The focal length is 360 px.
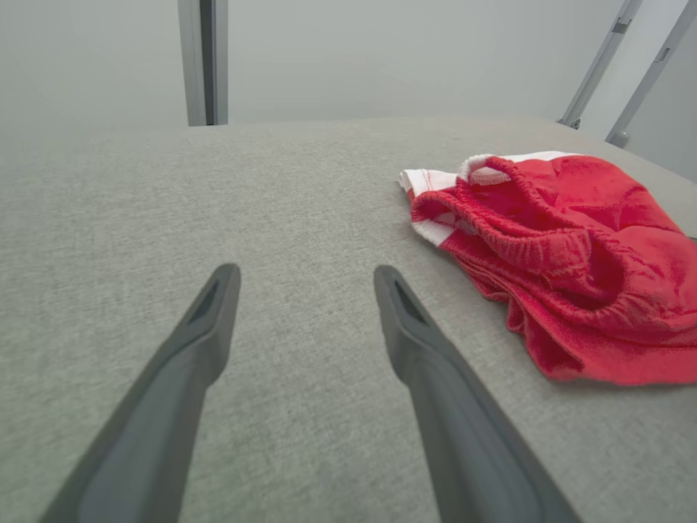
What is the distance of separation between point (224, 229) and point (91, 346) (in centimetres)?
8.4

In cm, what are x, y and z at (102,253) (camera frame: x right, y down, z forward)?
(-11.5, -0.3, 15.6)

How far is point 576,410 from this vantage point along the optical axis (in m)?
0.150

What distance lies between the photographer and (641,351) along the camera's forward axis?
0.168 metres

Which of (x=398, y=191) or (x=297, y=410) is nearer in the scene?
(x=297, y=410)

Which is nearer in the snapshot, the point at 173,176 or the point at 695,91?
the point at 173,176

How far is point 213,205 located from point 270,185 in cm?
4.2

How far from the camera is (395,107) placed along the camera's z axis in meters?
0.756

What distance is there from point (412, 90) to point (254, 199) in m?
0.659

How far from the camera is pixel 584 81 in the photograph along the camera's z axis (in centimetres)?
98.9

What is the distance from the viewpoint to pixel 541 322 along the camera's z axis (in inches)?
6.29

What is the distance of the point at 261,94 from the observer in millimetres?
603

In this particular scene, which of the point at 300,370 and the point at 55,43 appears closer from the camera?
the point at 300,370

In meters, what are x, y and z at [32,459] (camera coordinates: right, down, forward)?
(-0.093, 0.059, 0.095)

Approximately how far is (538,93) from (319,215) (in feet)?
3.221

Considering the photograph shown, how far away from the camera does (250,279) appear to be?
0.162m

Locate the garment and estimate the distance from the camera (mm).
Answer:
[581, 255], 167 mm

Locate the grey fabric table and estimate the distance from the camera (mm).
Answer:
(73, 218), 171 mm

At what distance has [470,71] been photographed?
2.606ft
